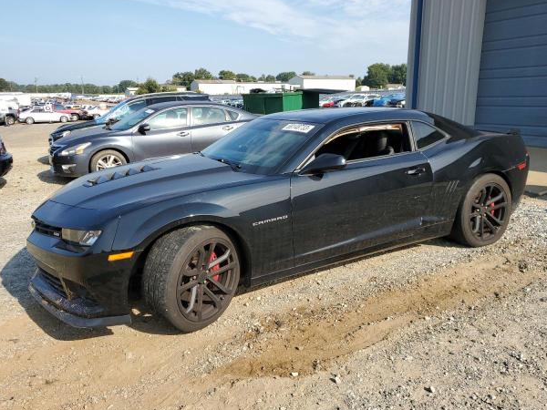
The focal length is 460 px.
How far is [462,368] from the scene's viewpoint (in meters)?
2.70

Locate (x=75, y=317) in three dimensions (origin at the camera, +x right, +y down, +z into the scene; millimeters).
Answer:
(-1308, 743, 3012)

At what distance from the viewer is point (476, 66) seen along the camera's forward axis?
1123 centimetres

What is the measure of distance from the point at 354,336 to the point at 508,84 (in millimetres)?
9792

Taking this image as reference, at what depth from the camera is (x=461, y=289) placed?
3.78m

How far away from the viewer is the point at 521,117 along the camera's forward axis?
1056 centimetres

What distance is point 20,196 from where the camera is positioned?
7.80 metres

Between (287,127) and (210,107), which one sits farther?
(210,107)

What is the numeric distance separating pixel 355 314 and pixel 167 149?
5877 mm

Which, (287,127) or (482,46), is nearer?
(287,127)

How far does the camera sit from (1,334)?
3.31 m

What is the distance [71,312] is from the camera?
3.04 meters

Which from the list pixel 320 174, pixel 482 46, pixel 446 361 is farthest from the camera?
pixel 482 46

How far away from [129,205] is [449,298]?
101 inches

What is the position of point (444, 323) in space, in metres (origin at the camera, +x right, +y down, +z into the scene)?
(1.22, 0.85, 3.24)

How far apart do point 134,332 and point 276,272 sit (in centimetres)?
113

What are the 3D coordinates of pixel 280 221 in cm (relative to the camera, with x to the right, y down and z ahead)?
(5, 13, 345)

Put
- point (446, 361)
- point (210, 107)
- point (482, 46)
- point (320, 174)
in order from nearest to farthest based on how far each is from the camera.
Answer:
point (446, 361), point (320, 174), point (210, 107), point (482, 46)

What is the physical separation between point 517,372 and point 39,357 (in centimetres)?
299

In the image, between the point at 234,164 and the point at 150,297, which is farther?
the point at 234,164

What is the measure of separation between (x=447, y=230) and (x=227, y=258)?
2.33m

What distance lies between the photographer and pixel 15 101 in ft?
124

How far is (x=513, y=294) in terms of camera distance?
3.65 m
